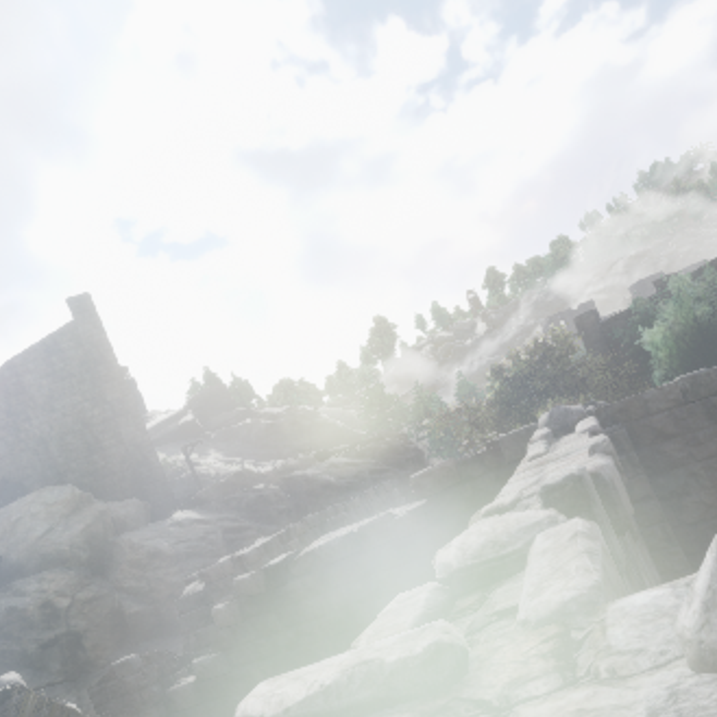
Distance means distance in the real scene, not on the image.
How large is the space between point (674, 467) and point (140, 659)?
1005 centimetres

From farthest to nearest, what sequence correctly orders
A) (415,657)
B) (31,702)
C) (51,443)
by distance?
1. (51,443)
2. (31,702)
3. (415,657)

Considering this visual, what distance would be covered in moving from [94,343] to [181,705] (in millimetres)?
29556

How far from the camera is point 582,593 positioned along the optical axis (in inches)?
59.1

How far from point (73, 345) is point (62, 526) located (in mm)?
11760

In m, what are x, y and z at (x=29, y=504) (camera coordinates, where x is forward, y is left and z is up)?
(31.69, 15.23, -6.99)

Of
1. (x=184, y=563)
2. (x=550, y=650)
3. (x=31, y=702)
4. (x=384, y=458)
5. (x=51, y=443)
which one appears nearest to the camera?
(x=550, y=650)

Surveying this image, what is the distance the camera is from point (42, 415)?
37347 millimetres

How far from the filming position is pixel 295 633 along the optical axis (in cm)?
1157

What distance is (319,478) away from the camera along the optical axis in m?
37.4

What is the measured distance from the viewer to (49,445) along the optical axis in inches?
1456

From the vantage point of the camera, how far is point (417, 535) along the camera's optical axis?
35.7 ft

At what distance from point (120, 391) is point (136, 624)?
1459 centimetres

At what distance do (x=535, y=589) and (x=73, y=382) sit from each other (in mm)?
39849

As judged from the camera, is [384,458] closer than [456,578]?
No

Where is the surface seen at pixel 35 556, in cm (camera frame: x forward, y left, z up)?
(2946, 1408, -883)

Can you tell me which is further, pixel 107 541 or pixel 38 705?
pixel 107 541

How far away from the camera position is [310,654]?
11.5 metres

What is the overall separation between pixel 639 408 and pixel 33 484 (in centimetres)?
3435

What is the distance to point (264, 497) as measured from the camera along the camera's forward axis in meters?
34.8

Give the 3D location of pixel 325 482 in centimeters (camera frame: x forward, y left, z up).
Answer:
(3709, 180, -700)

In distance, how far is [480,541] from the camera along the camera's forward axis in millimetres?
2312

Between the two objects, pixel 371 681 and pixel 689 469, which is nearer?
pixel 371 681
